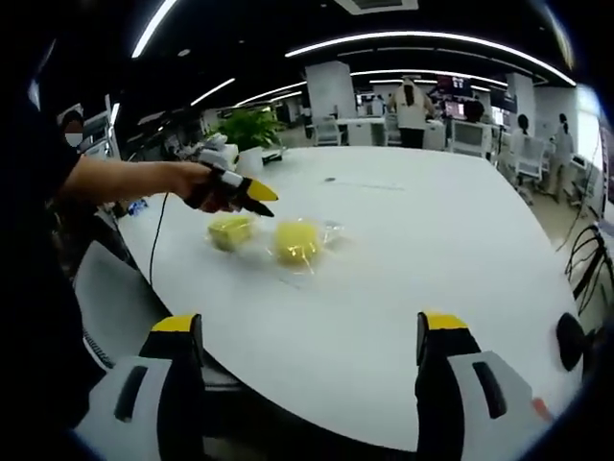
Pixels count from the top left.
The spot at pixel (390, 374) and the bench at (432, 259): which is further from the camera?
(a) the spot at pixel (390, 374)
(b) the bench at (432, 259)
b
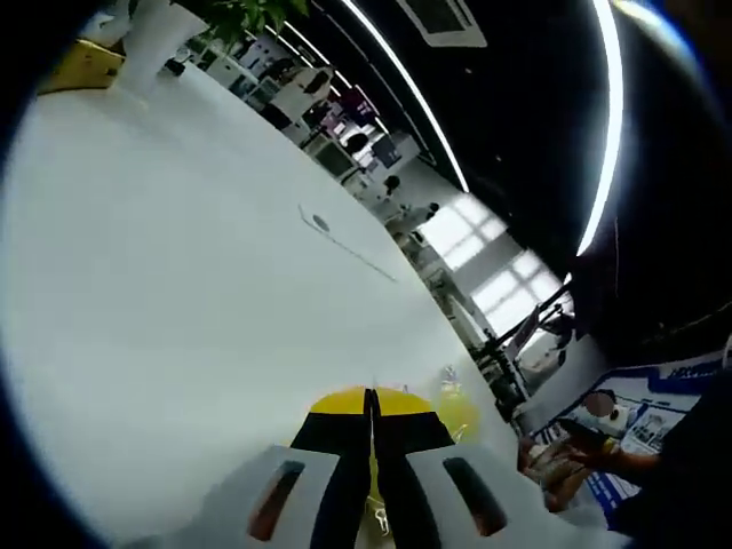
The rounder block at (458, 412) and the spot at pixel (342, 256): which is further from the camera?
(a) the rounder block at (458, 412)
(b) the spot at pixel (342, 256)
b
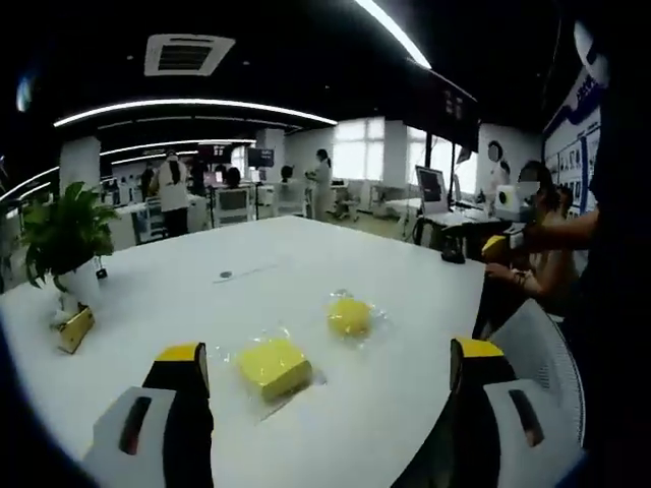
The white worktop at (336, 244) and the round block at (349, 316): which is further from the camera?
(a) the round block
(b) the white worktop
b
